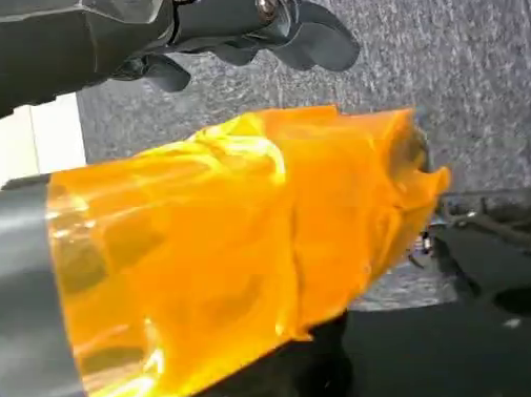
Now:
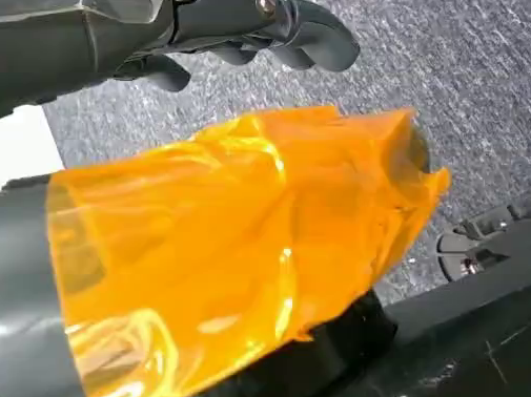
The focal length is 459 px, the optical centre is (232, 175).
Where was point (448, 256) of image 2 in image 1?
hidden
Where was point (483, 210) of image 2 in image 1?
[457, 191]
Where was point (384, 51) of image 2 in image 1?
[428, 1]
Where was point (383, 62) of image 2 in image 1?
[423, 12]
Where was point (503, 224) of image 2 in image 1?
[470, 213]
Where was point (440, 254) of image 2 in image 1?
hidden
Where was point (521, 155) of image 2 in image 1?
[514, 154]
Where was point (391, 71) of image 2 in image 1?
[427, 25]
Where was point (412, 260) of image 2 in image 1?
hidden
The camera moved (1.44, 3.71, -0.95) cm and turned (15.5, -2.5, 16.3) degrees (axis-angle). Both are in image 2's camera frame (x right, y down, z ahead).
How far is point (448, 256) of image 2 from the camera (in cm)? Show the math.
Match in image 1: hidden, so can't triangulate
Estimated depth ≈ 49.8 cm
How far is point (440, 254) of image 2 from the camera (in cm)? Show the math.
Match in image 1: hidden, so can't triangulate
Estimated depth ≈ 50.9 cm
